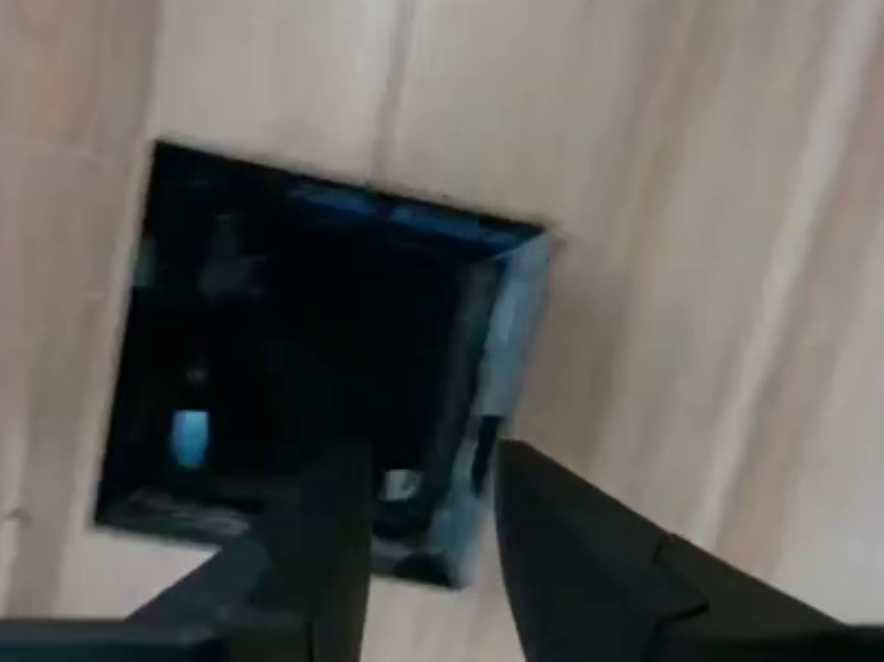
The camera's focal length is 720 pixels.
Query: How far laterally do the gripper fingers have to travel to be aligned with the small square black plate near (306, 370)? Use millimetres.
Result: left: 22 millimetres
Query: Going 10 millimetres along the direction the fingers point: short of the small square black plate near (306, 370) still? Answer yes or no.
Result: yes
